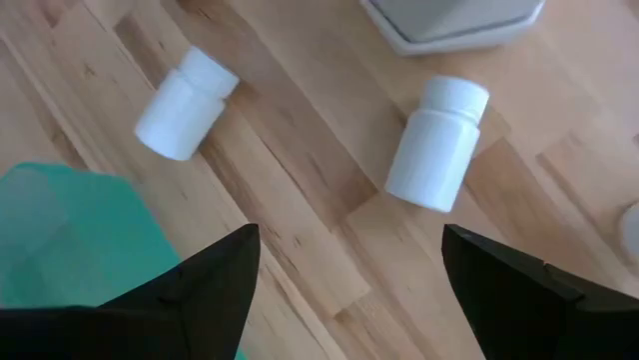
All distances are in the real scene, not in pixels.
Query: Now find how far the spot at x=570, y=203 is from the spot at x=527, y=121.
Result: 0.056 metres or so.
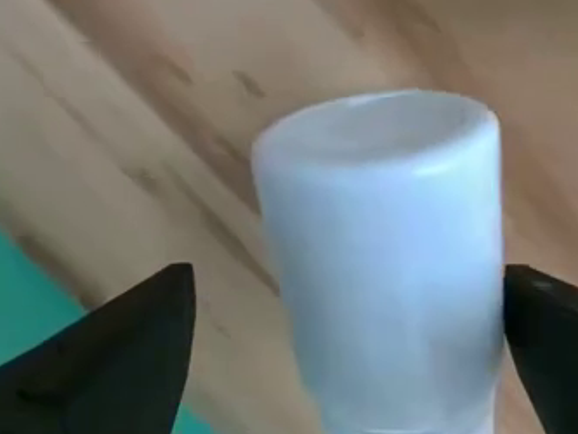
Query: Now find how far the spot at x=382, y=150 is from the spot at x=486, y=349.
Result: 0.041 metres or so.
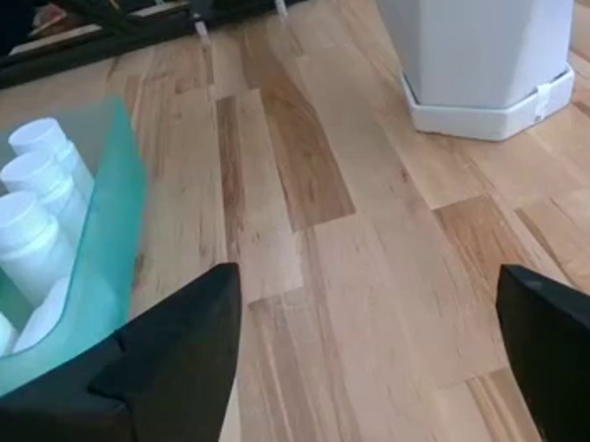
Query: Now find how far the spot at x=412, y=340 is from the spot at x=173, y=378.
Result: 0.217 metres or so.
